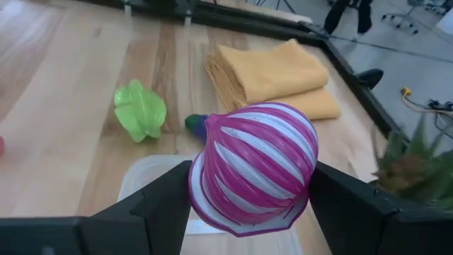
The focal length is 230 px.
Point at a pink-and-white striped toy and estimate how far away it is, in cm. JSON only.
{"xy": [252, 169], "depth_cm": 7.9}
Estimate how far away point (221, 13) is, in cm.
48.4
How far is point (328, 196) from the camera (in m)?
0.084
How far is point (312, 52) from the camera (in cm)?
50.7
